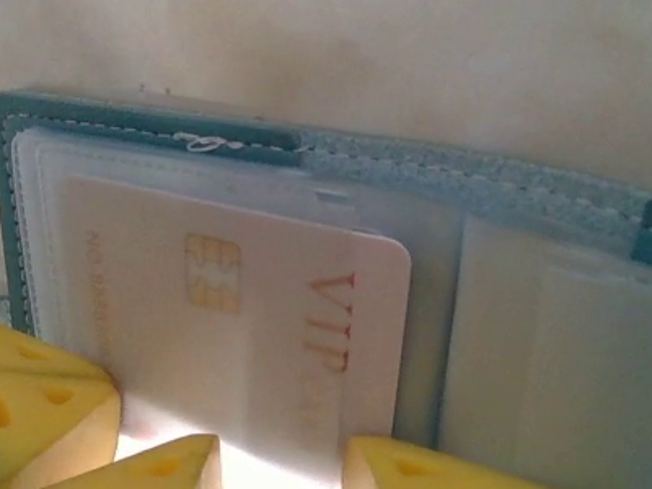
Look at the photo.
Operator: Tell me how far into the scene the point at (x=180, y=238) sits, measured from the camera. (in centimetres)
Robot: Approximately 9.1 centimetres.
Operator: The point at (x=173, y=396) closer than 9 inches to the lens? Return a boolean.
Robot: true
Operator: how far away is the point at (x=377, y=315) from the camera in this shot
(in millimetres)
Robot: About 83 millimetres.
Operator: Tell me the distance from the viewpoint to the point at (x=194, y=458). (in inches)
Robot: Close to 3.2 inches.
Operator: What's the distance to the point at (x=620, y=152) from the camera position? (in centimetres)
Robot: Estimated at 7.2 centimetres.
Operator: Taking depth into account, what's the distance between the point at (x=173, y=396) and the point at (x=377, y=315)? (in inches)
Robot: Just about 1.5 inches.
